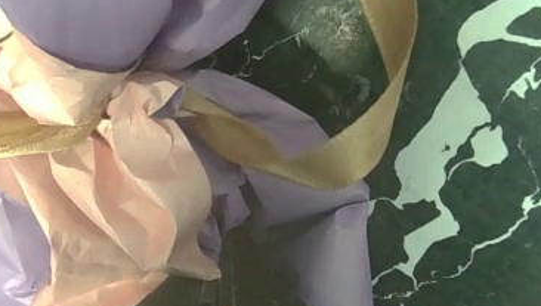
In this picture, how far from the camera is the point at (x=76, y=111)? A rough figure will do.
9 cm
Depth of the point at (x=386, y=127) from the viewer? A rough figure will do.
13 cm
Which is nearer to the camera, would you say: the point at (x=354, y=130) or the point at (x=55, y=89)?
The point at (x=55, y=89)
